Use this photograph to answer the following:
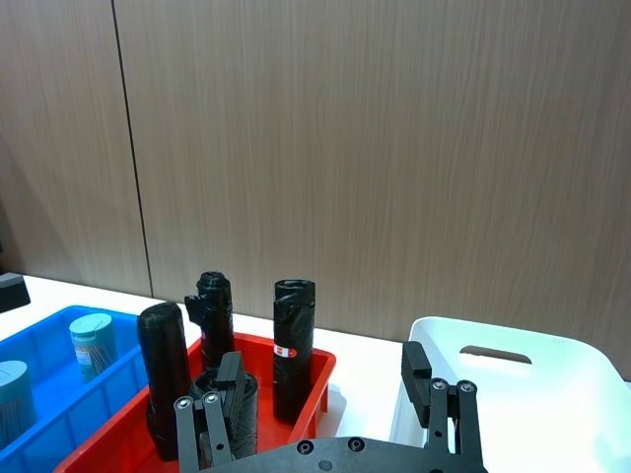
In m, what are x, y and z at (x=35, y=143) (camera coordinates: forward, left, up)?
(0.725, 0.525, 0.177)

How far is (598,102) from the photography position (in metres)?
0.453

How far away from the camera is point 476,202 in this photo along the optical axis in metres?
0.528

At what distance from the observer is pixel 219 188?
0.642 meters

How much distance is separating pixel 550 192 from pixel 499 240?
8.8 centimetres

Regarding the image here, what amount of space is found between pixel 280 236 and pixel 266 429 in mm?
292

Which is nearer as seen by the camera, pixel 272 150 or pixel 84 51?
pixel 272 150

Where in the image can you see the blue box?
(70, 398)

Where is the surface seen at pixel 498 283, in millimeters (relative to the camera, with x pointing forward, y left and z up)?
(552, -264, -66)

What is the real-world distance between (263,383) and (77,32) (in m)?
0.628

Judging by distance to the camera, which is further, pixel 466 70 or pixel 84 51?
pixel 84 51

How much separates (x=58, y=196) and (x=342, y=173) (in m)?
0.566

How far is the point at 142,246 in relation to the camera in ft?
2.385

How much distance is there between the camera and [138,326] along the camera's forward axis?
362 mm

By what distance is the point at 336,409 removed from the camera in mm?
481

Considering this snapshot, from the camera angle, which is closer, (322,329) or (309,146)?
(309,146)

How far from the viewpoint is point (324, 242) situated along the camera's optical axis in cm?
61.5

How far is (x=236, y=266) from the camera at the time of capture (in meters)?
0.677
